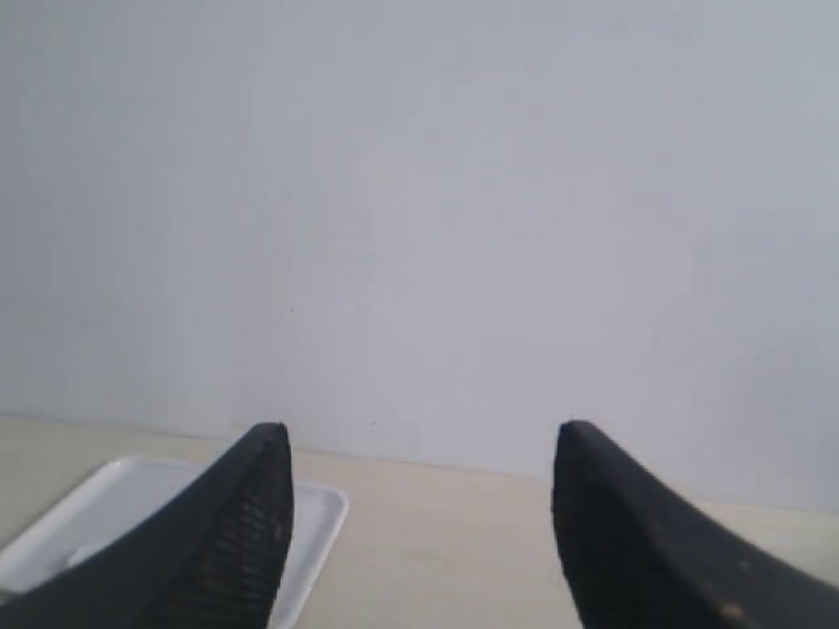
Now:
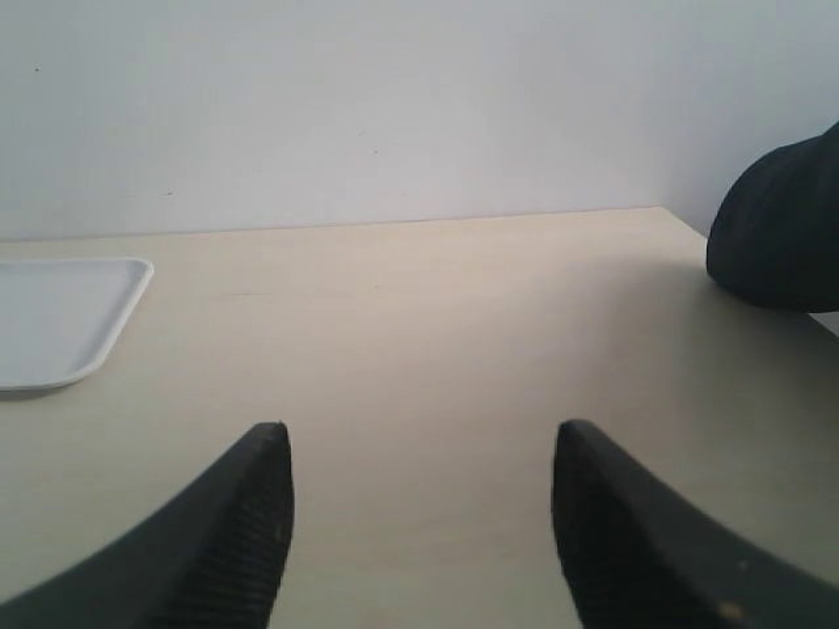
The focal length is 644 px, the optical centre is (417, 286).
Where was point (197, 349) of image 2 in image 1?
[377, 622]
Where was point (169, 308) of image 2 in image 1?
[357, 559]
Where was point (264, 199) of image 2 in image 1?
[454, 444]
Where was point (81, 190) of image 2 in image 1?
[302, 412]
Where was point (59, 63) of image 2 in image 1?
[311, 312]
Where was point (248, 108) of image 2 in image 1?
[457, 365]
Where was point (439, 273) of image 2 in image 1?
hidden
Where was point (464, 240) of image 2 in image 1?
hidden
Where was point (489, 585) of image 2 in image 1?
out of view
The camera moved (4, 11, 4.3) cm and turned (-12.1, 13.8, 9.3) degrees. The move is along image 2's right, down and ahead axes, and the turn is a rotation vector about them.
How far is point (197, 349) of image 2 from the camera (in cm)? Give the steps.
In image 1: (377, 622)
Lens distortion: small
Without the rotation = (377, 622) rotated by (12.1, -13.8, -9.3) degrees = (269, 486)
Shift in y = 486 - 349 = 137 px
Pixels from centre = 486 - 286 = 200 px
Depth = (focal length × move down - pixels from centre × move ahead) / shift = (644 × 11 - 200 × 4.3) / 137 = (7084 - 860) / 137 = 6224 / 137 = 45.4 cm
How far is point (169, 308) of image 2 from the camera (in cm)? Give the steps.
In image 1: (357, 559)
Lens distortion: small
Without the rotation = (357, 559) rotated by (12.1, -13.8, -9.3) degrees = (238, 436)
Shift in y = 436 - 308 = 128 px
Pixels from centre = 436 - 286 = 150 px
Depth = (focal length × move down - pixels from centre × move ahead) / shift = (644 × 11 - 150 × 4.3) / 128 = (7084 - 645) / 128 = 6439 / 128 = 50.3 cm
